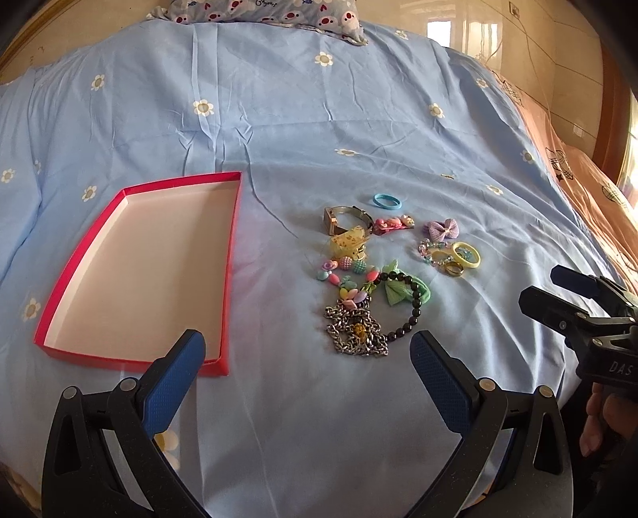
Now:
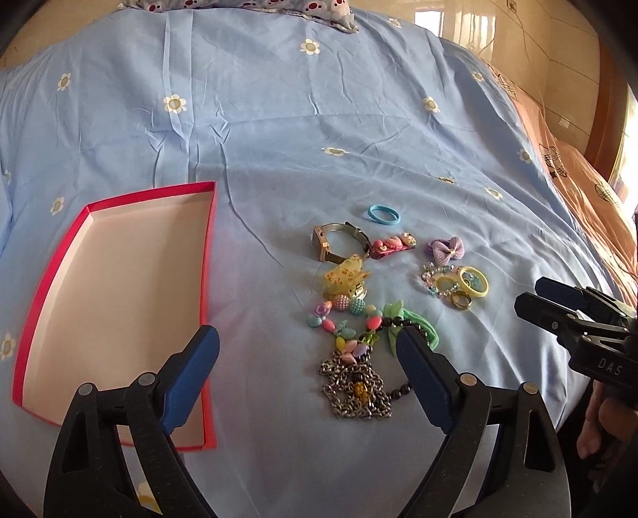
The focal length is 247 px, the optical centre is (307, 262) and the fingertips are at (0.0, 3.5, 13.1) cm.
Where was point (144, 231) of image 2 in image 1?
[177, 211]
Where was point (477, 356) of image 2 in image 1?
[467, 311]
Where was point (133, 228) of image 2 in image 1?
[167, 209]
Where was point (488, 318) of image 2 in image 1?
[480, 284]
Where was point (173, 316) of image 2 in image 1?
[201, 273]
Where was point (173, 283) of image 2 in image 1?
[202, 249]
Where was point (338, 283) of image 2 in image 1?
[342, 246]
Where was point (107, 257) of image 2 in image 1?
[141, 230]
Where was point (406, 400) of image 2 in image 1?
[401, 341]
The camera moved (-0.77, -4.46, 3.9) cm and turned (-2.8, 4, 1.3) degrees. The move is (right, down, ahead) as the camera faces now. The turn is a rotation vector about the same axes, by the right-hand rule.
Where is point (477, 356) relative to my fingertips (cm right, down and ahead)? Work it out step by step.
Match in image 1: (467, 311)
Lens distortion: too large to triangulate
Depth by eye ≈ 15.5 cm
Right of the camera ≈ 13.9 cm
Down from the camera ≈ 7.7 cm
Offset = (right, down, depth) - fingertips = (13.9, 7.7, 15.5) - (0.0, 3.5, 13.1) = (13.9, 4.2, 2.4) cm
Between the fingers? no
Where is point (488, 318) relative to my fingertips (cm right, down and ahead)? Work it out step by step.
Match in image 1: (480, 284)
Lens distortion: too large to triangulate
Depth by eye ≈ 18.5 cm
Right of the camera ≈ 17.4 cm
Down from the camera ≈ 5.4 cm
Offset = (right, down, depth) - fingertips = (17.4, 5.4, 18.5) - (0.0, 3.5, 13.1) = (17.4, 1.9, 5.4) cm
Between the fingers? no
